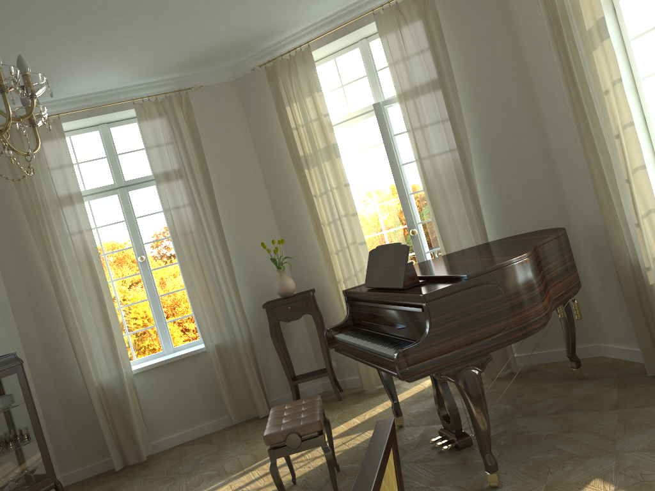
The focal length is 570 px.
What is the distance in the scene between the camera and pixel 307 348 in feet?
20.1

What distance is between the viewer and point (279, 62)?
5.57 meters

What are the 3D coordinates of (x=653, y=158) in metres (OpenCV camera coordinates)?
(2.36, -0.63, 4.12)

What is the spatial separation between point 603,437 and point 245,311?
143 inches

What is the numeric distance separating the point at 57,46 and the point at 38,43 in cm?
17

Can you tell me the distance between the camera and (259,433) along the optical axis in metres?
5.31

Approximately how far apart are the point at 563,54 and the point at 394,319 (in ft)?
7.40

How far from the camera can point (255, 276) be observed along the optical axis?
19.7 feet

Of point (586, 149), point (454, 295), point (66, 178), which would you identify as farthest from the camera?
point (66, 178)

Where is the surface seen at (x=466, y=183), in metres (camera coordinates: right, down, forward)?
(1.21, -0.54, 4.93)

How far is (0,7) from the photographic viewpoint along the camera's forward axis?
3664 millimetres

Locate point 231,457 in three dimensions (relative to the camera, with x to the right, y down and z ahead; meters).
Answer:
(-0.82, 1.82, 4.87)

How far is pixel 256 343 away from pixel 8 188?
285cm

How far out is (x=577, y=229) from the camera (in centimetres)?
465

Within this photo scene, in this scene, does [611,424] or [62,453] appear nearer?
[611,424]

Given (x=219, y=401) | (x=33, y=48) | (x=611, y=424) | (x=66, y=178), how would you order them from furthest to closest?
(x=219, y=401), (x=66, y=178), (x=33, y=48), (x=611, y=424)

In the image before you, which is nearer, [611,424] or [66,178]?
[611,424]

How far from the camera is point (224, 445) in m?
5.24

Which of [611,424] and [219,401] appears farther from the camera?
[219,401]

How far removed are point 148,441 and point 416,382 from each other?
8.69 ft

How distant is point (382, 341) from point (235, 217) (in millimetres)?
2894

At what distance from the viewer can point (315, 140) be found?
5.55 m

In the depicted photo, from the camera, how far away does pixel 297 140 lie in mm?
5638
